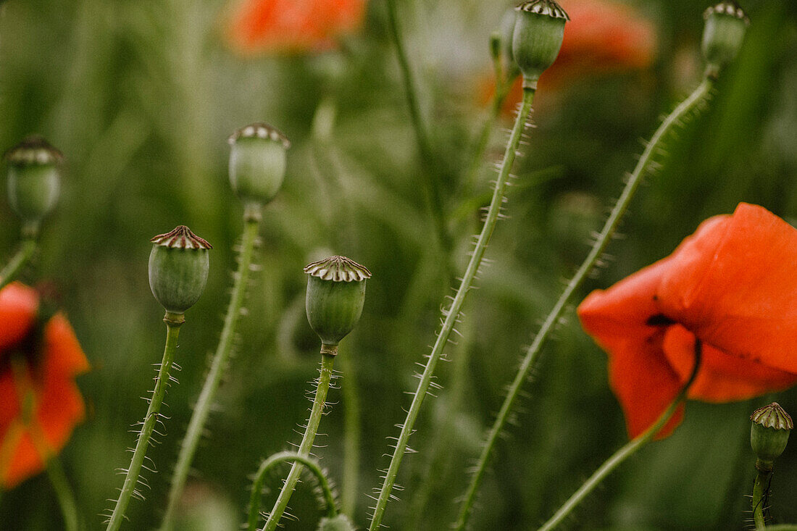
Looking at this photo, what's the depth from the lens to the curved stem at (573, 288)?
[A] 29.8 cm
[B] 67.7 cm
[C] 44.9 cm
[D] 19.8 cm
D
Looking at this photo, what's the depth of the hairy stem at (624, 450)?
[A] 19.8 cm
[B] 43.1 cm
A
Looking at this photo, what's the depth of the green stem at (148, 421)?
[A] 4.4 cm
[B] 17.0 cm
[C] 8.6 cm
B
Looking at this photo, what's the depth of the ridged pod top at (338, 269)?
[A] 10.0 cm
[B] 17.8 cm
B
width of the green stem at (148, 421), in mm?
2 mm
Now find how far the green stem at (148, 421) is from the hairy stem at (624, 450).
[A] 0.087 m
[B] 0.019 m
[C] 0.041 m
A
